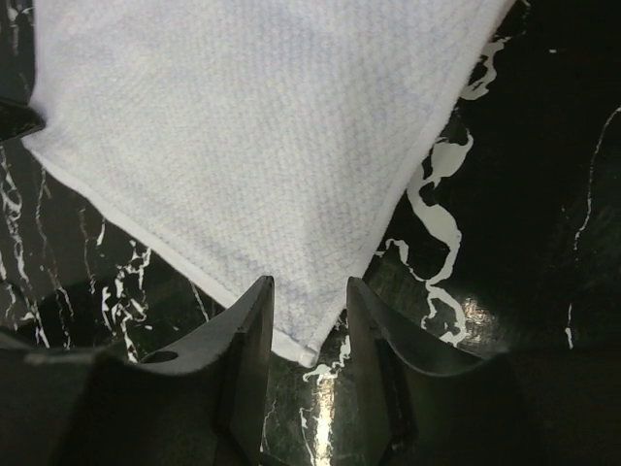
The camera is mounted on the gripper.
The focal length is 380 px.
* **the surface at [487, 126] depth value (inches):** 5.7
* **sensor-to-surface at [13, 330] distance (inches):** 14.2
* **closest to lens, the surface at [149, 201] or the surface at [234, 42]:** surface at [234, 42]
